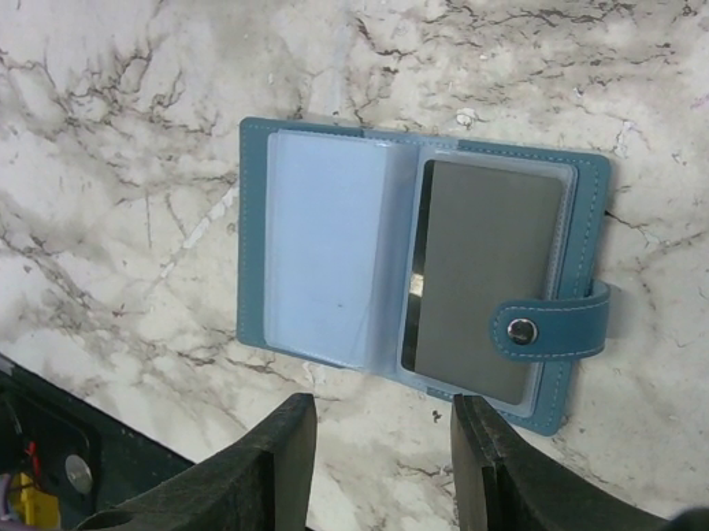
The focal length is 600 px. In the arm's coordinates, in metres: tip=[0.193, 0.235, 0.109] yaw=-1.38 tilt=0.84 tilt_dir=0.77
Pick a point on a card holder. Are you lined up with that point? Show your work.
Card holder: at (322, 233)
Going straight down, the gripper lands at: (523, 335)
Gap right in the picture: about -0.083 m
Gap up in the picture: about 0.038 m
Picture right, in the arm's axes = (cos(yaw), sin(yaw)) = (cos(-1.38), sin(-1.38)) = (0.190, -0.982)
Picture up, in the arm's axes = (-sin(yaw), cos(yaw)) = (0.982, 0.190)
Move = gap right * picture right + gap up * picture up = -0.083 * (0.190, -0.982) + 0.038 * (0.982, 0.190) = (0.022, 0.089) m
Target = tip + move = (0.193, 0.235) + (0.022, 0.089) = (0.215, 0.324) m
Length of the move = sqrt(0.022^2 + 0.089^2) = 0.092 m
Lined up (within 0.02 m)? 0.092 >= 0.02, so no
